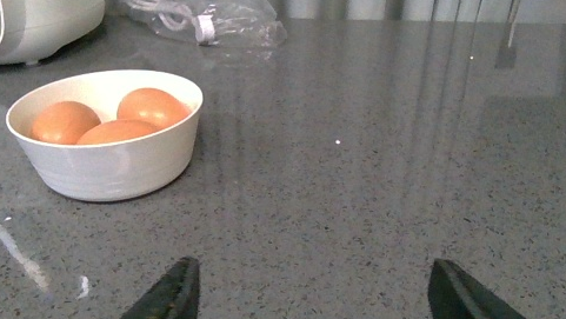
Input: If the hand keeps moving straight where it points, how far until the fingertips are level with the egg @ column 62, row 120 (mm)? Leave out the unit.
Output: 187
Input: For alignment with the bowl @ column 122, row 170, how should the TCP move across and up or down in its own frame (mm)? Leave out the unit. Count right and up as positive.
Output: (-91, -64)
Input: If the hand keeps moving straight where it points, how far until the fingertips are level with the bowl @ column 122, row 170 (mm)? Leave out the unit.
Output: 151
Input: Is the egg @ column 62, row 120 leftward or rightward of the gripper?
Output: left
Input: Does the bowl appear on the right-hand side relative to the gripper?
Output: no
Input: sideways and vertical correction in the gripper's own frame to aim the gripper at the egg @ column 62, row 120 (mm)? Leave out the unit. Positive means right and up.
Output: (-136, -50)
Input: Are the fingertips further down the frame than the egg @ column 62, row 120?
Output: yes
